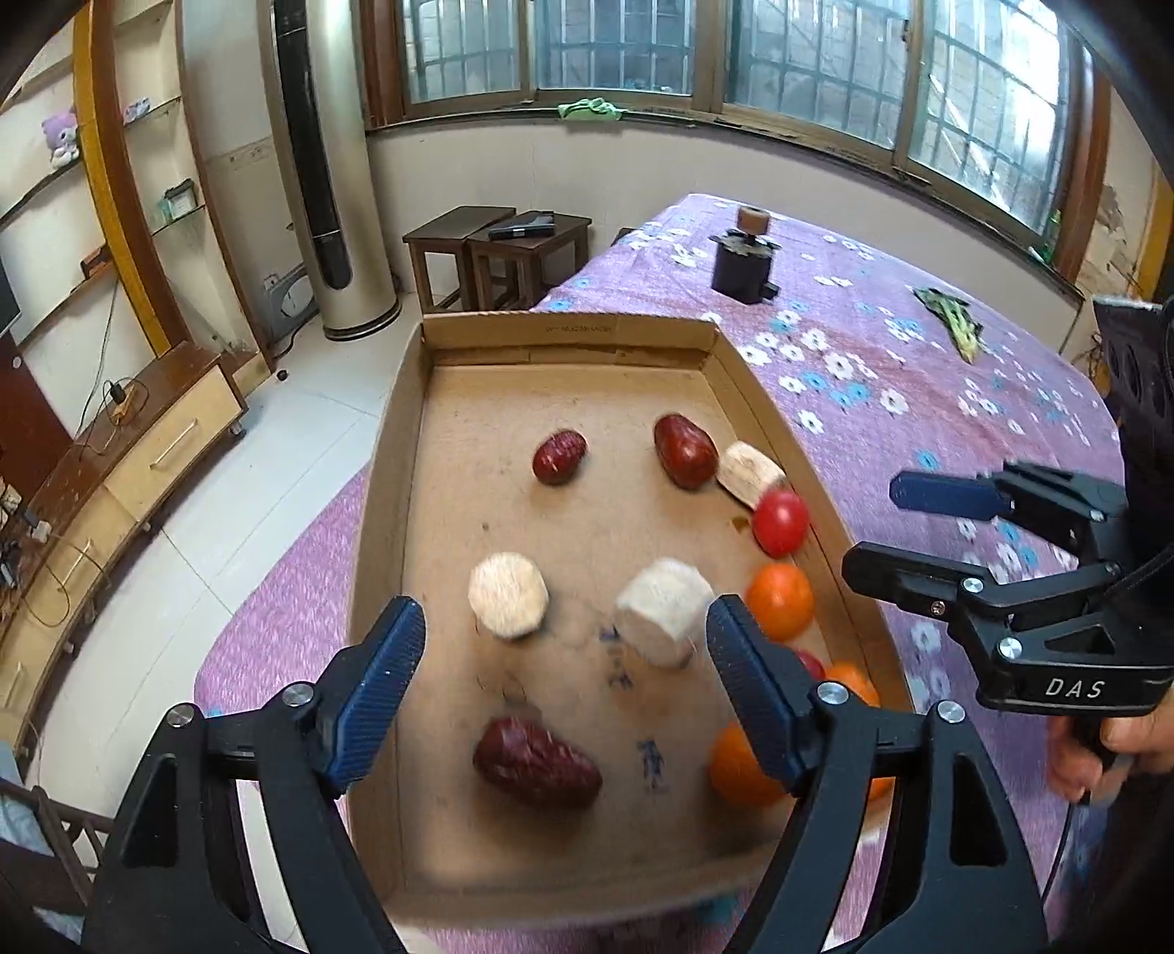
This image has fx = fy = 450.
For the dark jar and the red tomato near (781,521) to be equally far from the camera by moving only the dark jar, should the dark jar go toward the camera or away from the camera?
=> toward the camera
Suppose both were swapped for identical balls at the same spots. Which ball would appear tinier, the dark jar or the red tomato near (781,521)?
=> the dark jar
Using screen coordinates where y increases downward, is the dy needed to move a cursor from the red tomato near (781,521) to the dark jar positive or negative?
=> negative
